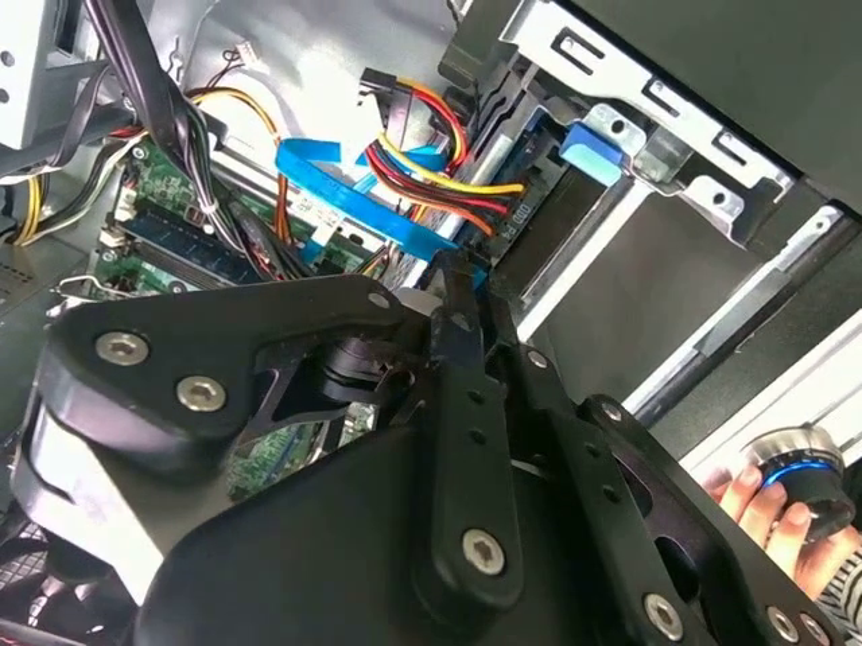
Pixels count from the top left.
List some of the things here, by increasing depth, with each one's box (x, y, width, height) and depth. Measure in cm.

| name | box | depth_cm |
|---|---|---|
| black cable bundle | [85, 0, 225, 280] | 20.1 |
| black cable bundle | [48, 66, 61, 102] | 21.0 |
| black cable bundle | [36, 144, 88, 89] | 28.4 |
| green circuit board | [129, 140, 241, 133] | 29.7 |
| green circuit board | [93, 252, 104, 44] | 32.7 |
| green circuit board | [228, 424, 90, 78] | 40.9 |

